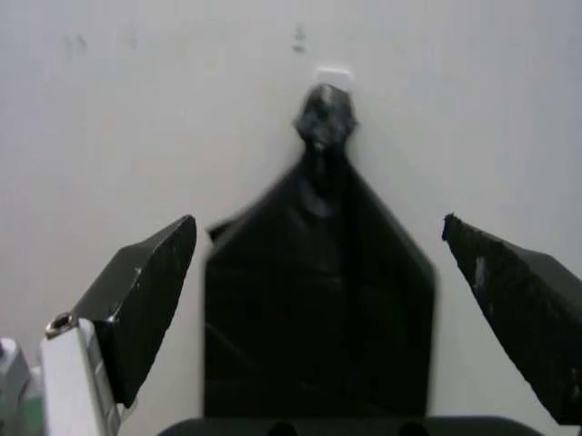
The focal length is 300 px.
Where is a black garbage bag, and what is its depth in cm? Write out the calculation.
Pixel: (320, 286)
Endpoints: (212, 251), (419, 251)
Size in pixels = 419 - 212 = 207 px
Actual size ≈ 26.8 cm
Distance from the camera = focal length · actual size / size in pixels = 300 · 26.8 / 207 = 38.8 cm
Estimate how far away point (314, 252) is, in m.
0.385
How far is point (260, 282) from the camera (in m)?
0.401
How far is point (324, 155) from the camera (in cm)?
36.9
